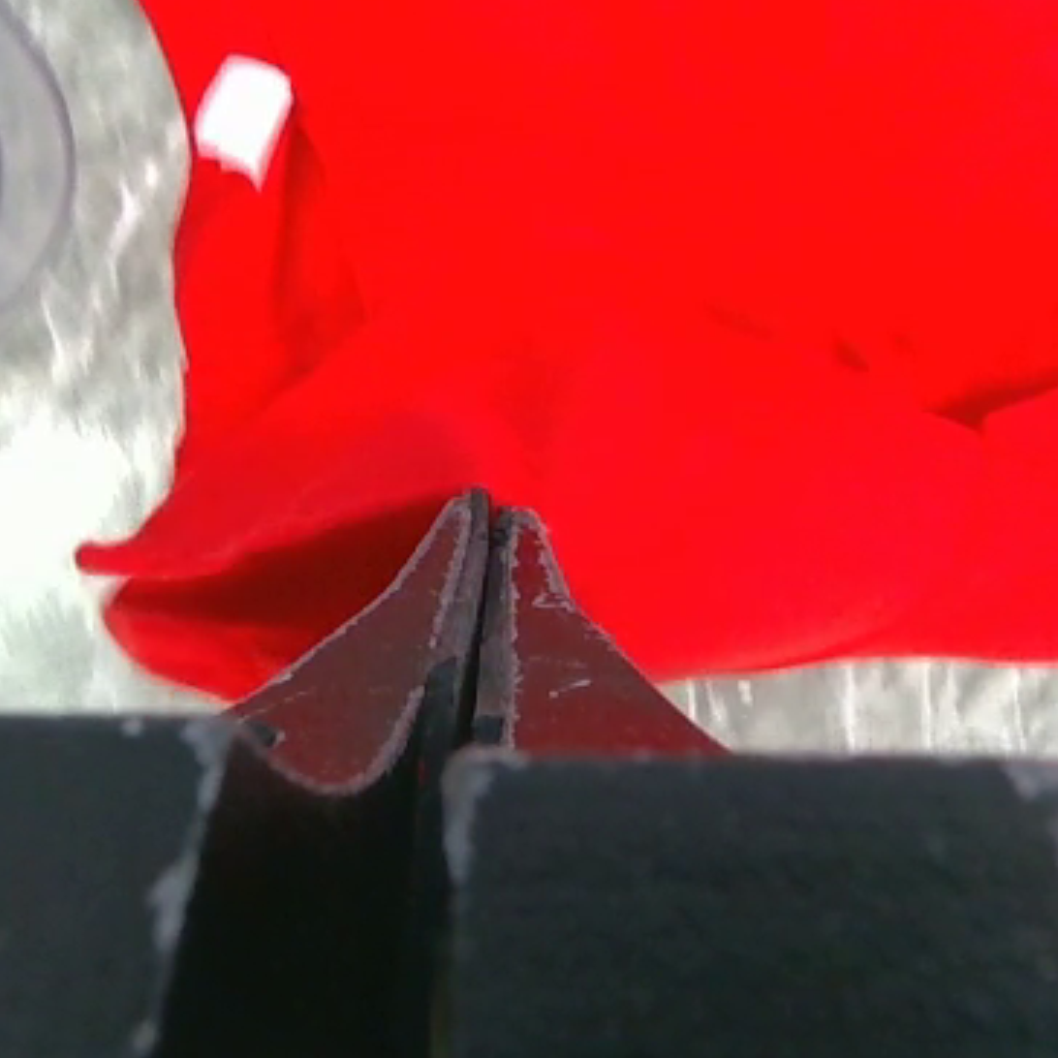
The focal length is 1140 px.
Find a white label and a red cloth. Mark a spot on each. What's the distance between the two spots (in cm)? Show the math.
White label: pixel (245, 106), depth ≈ 28.5 cm
Red cloth: pixel (989, 303), depth ≈ 36.7 cm
Difference in the image plane ≈ 22.3 cm
Depth difference = 36.7 - 28.5 = 8.2 cm
Total distance = √(difference in the image plane² + depth difference²) = √(22.3² + 8.2²) = 23.8 cm
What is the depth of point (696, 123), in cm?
34.0
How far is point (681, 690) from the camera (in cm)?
33.7
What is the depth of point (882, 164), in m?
0.356
